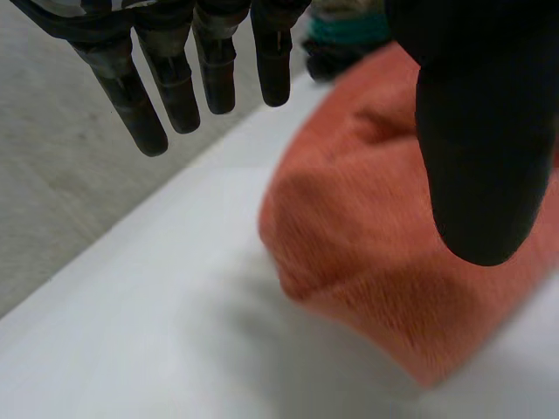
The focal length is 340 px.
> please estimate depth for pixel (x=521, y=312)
161 mm.
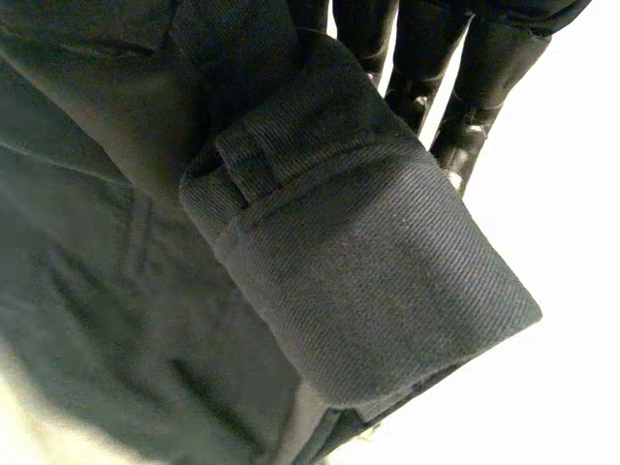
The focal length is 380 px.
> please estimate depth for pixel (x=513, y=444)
507 mm.
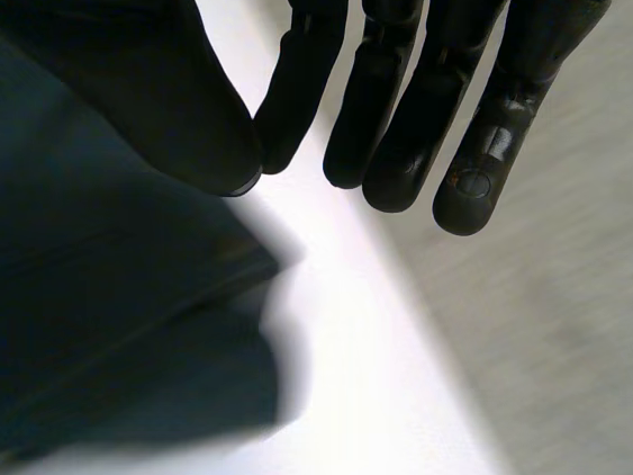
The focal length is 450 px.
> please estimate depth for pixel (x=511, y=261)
554 mm.
